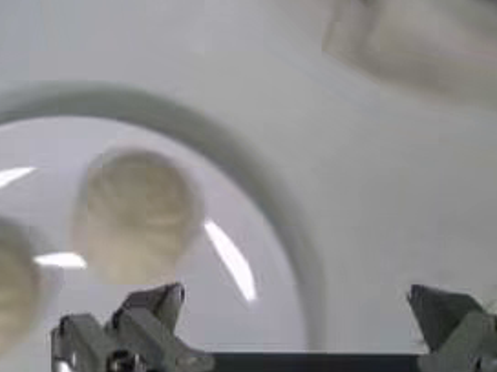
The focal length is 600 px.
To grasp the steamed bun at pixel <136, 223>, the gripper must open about 7.6 cm.
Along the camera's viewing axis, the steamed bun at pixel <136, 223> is 38.1 cm out.
